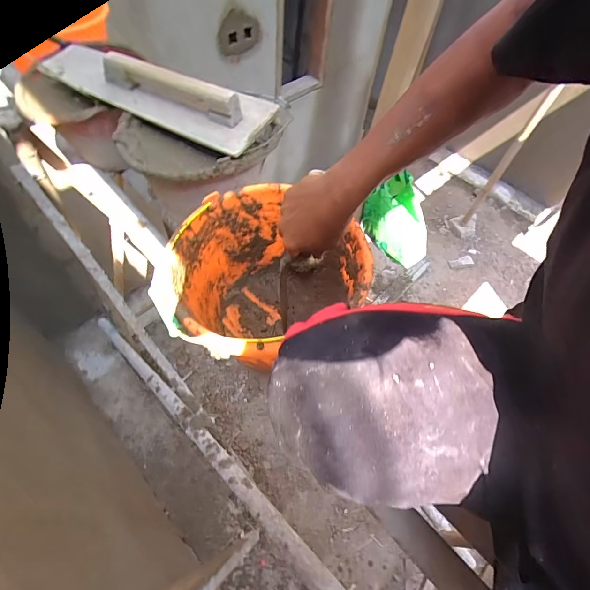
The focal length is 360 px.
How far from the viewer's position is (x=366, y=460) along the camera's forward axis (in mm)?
197

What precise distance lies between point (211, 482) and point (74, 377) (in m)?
1.020

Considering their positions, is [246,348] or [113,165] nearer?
[246,348]

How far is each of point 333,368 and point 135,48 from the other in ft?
8.063

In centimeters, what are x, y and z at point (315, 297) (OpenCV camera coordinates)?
(3.9, 0.5, 68.3)

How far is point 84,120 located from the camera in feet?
2.576

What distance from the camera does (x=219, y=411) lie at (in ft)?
7.687

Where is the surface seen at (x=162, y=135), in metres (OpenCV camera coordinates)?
(-0.255, -0.308, 0.697)

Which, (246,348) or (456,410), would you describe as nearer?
(456,410)

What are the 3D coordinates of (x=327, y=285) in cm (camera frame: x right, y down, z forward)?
(5.8, -1.7, 65.4)

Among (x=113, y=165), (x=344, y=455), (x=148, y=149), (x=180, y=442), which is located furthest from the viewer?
(x=180, y=442)

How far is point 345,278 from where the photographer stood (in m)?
0.597

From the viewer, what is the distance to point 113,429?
6.911 feet

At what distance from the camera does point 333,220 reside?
1.405 ft

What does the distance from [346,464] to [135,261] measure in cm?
254.4

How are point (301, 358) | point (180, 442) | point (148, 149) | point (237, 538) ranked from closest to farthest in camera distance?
point (301, 358), point (148, 149), point (237, 538), point (180, 442)

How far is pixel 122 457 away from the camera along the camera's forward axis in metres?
1.986

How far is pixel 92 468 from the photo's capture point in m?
1.838

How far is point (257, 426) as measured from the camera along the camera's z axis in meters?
2.238

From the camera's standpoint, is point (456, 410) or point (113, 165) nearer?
point (456, 410)

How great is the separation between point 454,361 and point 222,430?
2.190m

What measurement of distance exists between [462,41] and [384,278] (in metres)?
2.533

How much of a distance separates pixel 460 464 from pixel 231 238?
514mm
